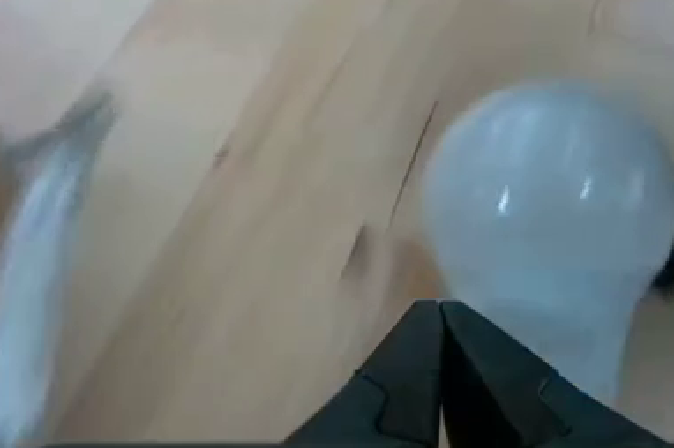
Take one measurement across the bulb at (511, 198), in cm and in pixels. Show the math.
Real size ≈ 6.1 cm
Edge pixels: (433, 155), (651, 277)
Size in the image = √((651 − 433)² + (277 − 155)²) = 250 px
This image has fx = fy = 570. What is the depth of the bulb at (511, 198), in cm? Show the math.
Depth = focal length × real size ÷ size in the image = 570 × 6.1 ÷ 250 = 13.9 cm
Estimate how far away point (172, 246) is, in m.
0.155
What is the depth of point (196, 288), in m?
0.151
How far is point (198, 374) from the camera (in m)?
0.142
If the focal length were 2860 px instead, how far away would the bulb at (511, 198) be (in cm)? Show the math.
Depth = focal length × real size ÷ size in the image = 2860 × 6.1 ÷ 250 = 69.8 cm
